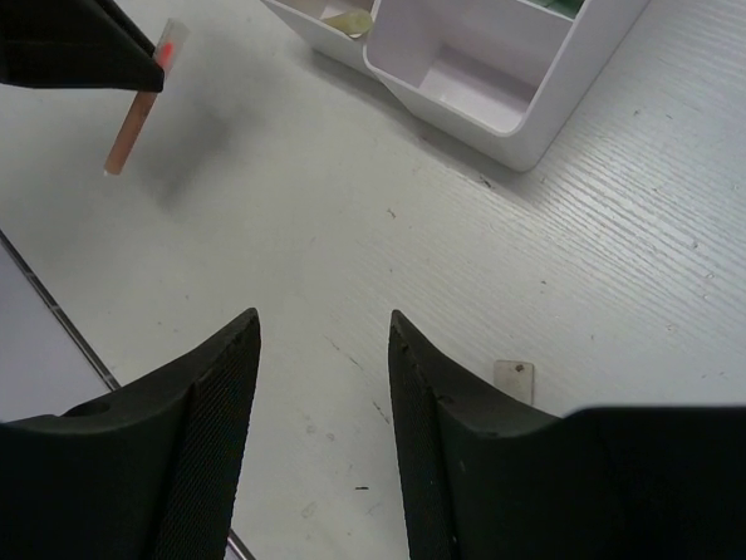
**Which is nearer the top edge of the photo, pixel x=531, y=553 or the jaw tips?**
the jaw tips

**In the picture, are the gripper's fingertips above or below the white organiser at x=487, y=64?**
below

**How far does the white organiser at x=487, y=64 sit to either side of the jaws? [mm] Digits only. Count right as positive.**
91

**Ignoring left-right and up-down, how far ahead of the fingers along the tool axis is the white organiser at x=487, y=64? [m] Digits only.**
0.20

